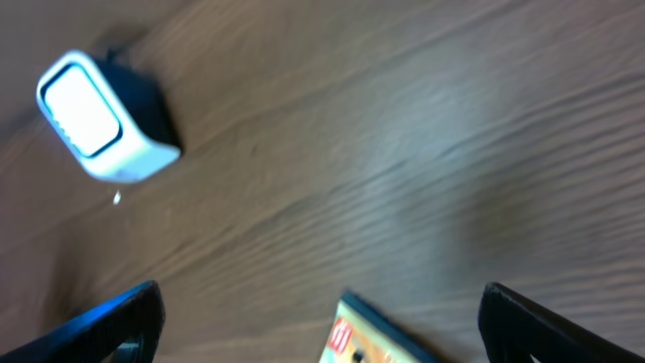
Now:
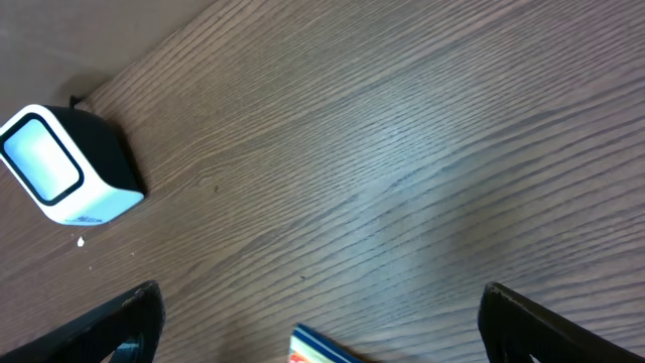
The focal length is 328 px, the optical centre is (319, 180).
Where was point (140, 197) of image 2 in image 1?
[177, 154]
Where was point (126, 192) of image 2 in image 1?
[163, 149]
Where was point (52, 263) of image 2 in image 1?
[91, 217]
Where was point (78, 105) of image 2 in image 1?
[115, 59]
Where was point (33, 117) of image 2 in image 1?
[74, 65]
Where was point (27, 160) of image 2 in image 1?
[68, 111]
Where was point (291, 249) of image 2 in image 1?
[331, 215]
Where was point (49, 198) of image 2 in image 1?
[89, 151]
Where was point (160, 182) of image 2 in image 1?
[197, 140]
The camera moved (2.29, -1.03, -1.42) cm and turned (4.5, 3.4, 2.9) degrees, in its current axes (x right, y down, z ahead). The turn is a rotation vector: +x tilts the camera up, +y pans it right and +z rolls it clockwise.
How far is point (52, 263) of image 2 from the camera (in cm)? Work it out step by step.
Same point in image 1: (91, 217)
Lens distortion: small
Corrected for the turn = (91, 217) rotated by (-4.5, -3.4, -2.9) degrees = (60, 258)
Disparity in x = 60 - 52 = 8 px, too small to triangulate
Depth ≈ 44.2 cm
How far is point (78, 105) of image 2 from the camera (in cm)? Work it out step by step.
Same point in image 1: (115, 59)
Lens distortion: small
Corrected for the turn = (115, 59) rotated by (-4.5, -3.4, -2.9) degrees = (87, 94)
Disparity in y = 94 - 105 = -11 px
Pixels from centre = 94 - 180 = -86 px
Depth = (focal length × move down - pixels from centre × move ahead) / disparity = (328 × (-1.03) - (-86) × (-1.42)) / (-11) = (-337.84 - 122.12) / (-11) = -459.96 / (-11) = 41.8 cm
